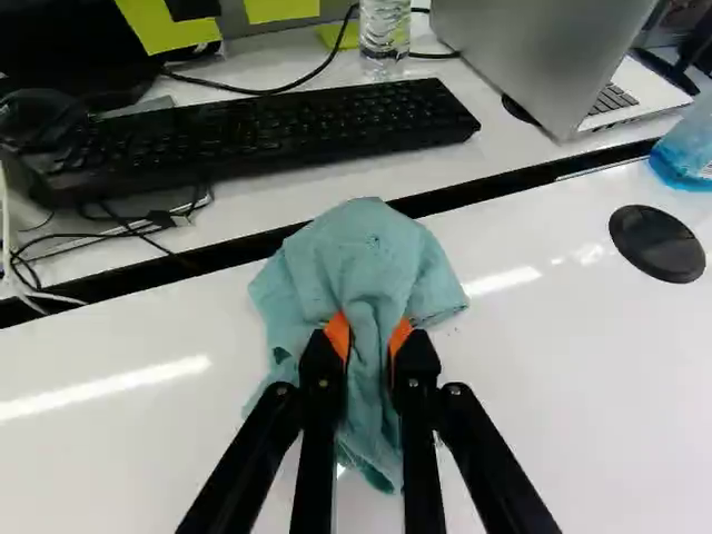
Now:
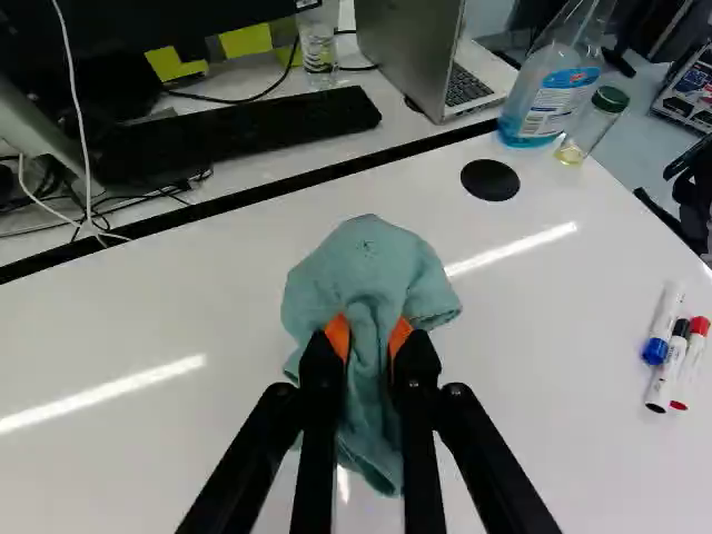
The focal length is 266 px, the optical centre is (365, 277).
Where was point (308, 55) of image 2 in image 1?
[371, 29]
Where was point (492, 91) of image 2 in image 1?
[635, 101]
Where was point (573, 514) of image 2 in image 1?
out of view
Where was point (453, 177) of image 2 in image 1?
[597, 229]
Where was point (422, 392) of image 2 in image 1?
on the gripper
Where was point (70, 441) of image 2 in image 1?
out of view
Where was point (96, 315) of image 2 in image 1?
out of view
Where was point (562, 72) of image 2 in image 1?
out of view
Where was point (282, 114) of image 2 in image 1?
[325, 113]
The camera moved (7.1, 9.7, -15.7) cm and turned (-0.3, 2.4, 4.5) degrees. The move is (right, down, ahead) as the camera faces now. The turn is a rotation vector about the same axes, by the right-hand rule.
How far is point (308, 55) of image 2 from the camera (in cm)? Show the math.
Same point in image 1: (371, 29)
Lens distortion: small
With the camera's turn undone = (371, 29) rotated by (0.3, -2.4, -4.5) degrees = (340, 27)
Shift in x = 340 - 308 = 32 px
Pixels from centre = 340 - 365 = -25 px
Depth = (focal length * move right - pixels from centre * move ahead) / shift = (266 * 7.1 - (-25) * (-15.7)) / 32 = (1888.6 - 392.5) / 32 = 1496.1 / 32 = 46.8 cm
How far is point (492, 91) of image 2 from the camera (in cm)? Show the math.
Same point in image 1: (635, 101)
Lens distortion: too large to triangulate
Depth: about 48.2 cm
